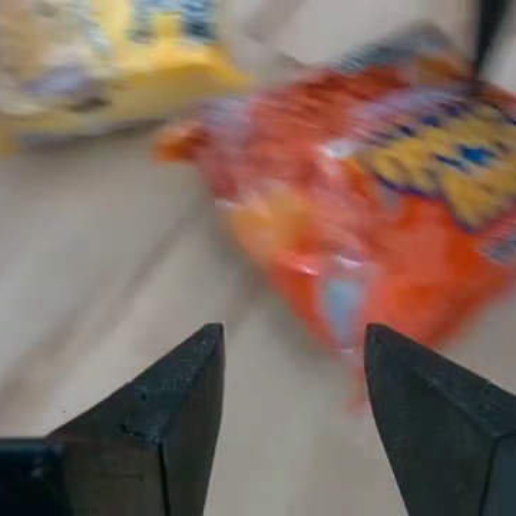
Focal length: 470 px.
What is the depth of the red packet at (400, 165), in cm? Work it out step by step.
True size ≈ 10.9 cm
Opposite edges: (327, 65), (495, 296)
Size in the image = √((495 - 327)² + (296 - 65)²) = 286 px
Distance = focal length · true size / size in the image = 470 · 10.9 / 286 = 17.9 cm
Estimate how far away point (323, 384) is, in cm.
17.6
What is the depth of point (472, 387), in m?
0.073
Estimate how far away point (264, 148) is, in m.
0.174
